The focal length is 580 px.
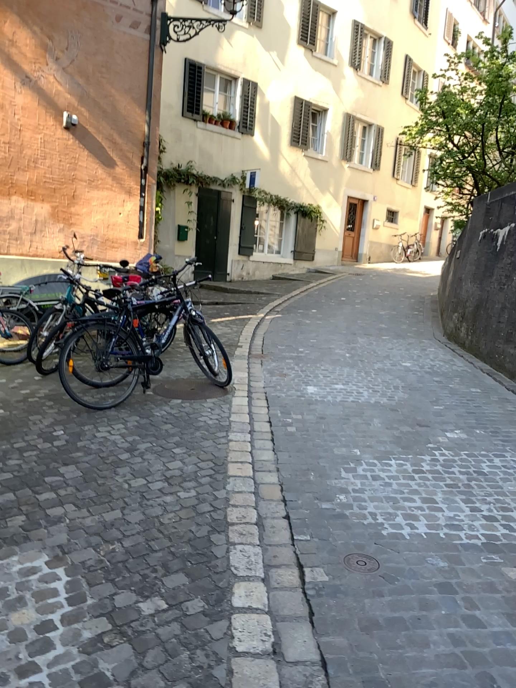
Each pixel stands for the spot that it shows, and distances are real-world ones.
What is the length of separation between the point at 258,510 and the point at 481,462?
1.69 meters

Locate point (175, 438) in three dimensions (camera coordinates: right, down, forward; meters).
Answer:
(-0.58, 0.66, 3.97)

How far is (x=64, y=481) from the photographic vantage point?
329 cm

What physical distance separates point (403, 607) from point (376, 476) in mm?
1310

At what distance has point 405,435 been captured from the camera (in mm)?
4328

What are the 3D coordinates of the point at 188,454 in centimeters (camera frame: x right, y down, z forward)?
(-45, 72, 369)

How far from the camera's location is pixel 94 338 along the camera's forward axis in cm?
477

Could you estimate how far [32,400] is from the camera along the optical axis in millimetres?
4793

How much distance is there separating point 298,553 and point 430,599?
0.60 metres

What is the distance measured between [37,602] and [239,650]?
815mm

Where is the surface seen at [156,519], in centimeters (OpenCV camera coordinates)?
(-51, 87, 284)

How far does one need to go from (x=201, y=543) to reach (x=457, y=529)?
1.31m

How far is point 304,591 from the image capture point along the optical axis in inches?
93.2

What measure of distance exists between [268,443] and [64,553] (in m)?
1.75

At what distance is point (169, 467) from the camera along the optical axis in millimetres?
3473

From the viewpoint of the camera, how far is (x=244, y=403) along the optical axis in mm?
4836

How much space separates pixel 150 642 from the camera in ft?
6.54

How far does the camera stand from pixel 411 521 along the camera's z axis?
301 centimetres
